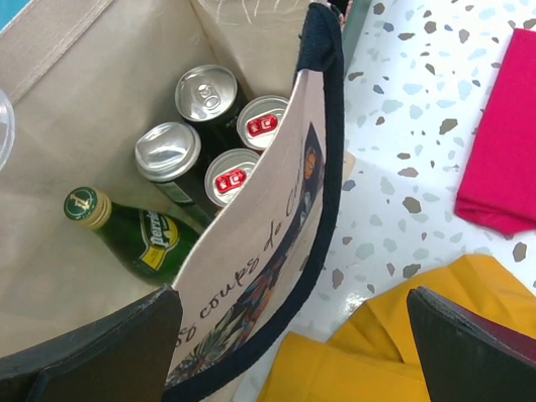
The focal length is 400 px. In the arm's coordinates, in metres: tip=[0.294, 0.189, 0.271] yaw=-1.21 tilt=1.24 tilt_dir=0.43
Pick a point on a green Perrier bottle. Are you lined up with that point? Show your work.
Green Perrier bottle: at (150, 241)
Going straight down, the gripper lands at: (341, 352)
Gap right in the image: about -0.141 m
Gap up in the image: about 0.079 m
Image right, in the arm's axes = (cos(yaw), sin(yaw)) = (cos(-1.21), sin(-1.21)) = (0.353, -0.936)
Image up, in the arm's axes = (-sin(yaw), cos(yaw)) = (0.936, 0.353)
Move = gap right * image right + gap up * image up = -0.141 * (0.353, -0.936) + 0.079 * (0.936, 0.353) = (0.024, 0.160) m
New position = tip + move = (0.294, 0.189) + (0.024, 0.160) = (0.318, 0.349) m
Distance to move = sqrt(0.024^2 + 0.160^2) = 0.162 m
Lined up (within 0.02 m)? 0.162 >= 0.02, so no
